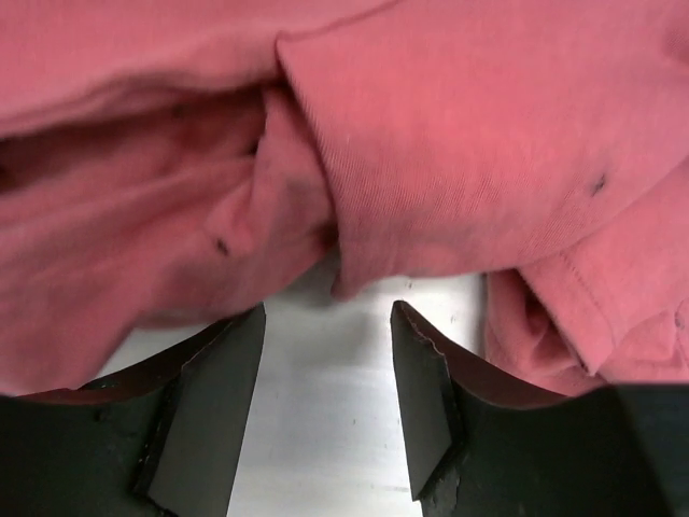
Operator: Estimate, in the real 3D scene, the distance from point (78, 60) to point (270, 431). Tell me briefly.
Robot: Going straight from point (78, 60) to point (270, 431) covers 5.6 inches.
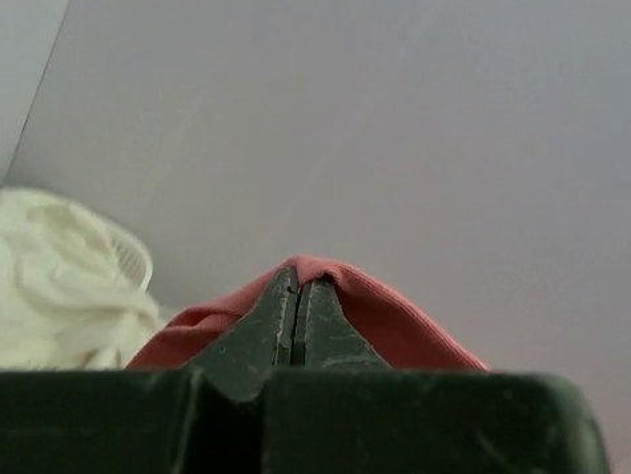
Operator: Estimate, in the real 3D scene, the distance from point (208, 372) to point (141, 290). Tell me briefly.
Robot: Going straight from point (208, 372) to point (141, 290) covers 26.7 inches.
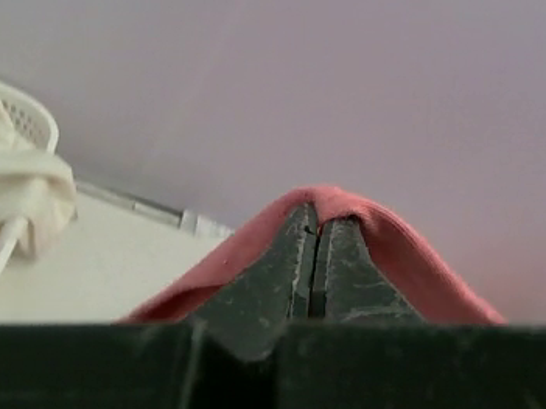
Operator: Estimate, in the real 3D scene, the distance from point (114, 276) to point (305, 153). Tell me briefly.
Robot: Going straight from point (114, 276) to point (305, 153) covers 12.3 inches.
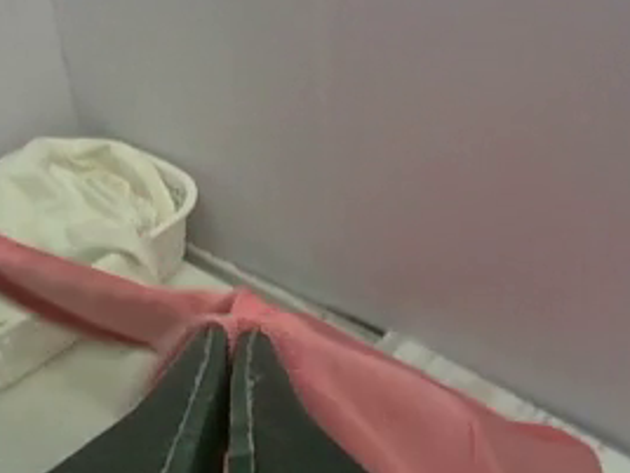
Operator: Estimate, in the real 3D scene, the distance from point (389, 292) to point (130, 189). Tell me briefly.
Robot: Going straight from point (389, 292) to point (130, 189) covers 12.4 inches.
